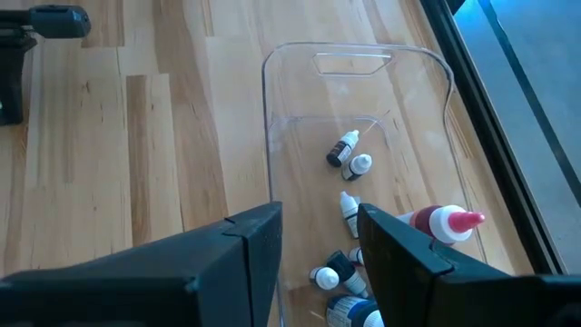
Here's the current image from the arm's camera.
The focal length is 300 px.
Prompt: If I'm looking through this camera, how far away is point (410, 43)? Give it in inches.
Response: 16.1 in

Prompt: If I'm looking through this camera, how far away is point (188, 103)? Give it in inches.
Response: 12.7 in

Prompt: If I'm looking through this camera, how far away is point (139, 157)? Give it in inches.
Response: 11.6 in

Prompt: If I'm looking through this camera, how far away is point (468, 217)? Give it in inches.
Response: 8.5 in

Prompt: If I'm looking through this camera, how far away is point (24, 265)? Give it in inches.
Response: 9.8 in

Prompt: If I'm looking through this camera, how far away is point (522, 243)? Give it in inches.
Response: 13.2 in

